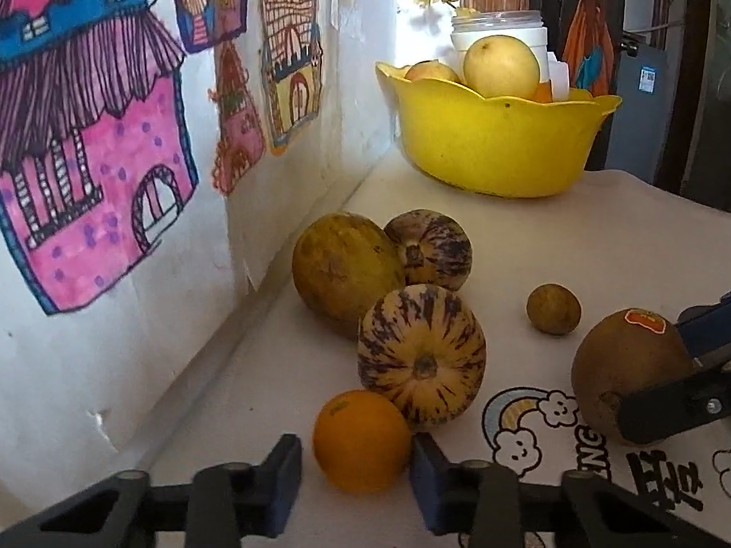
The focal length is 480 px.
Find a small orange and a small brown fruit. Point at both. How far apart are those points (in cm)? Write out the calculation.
Small orange: at (362, 436), depth ~ 14.5 cm
Small brown fruit: at (555, 311), depth ~ 22.8 cm
Offset across the image ~ 10.8 cm
Depth offset = 22.8 - 14.5 = 8.3 cm
Distance = sqrt(offset across the image**2 + depth offset**2) = sqrt(10.8**2 + 8.3**2) = 13.6 cm
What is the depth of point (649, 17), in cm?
156.4
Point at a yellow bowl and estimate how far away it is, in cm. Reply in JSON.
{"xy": [505, 146], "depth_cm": 33.0}
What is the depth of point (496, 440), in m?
0.18
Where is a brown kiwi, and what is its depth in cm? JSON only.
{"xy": [634, 349], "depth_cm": 15.7}
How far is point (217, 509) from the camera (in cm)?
8.2
